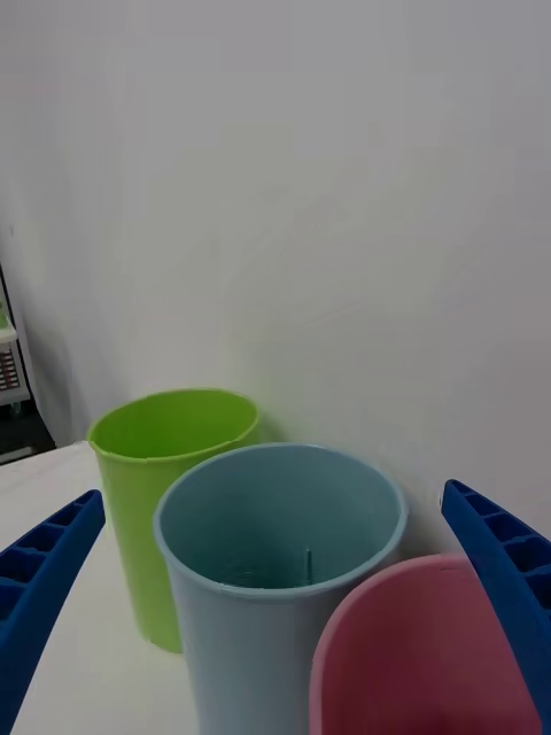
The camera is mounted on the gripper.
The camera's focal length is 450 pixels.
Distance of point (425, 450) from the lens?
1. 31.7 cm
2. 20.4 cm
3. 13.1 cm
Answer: 1. 31.7 cm
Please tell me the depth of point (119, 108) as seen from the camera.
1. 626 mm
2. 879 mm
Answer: 1. 626 mm
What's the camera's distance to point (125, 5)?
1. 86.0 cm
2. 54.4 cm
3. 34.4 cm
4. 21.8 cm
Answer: 2. 54.4 cm
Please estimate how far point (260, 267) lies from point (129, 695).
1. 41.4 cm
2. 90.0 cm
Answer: 1. 41.4 cm
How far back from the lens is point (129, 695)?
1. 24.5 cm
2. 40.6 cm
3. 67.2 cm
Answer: 2. 40.6 cm
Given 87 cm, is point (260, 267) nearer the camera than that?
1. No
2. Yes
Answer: 2. Yes
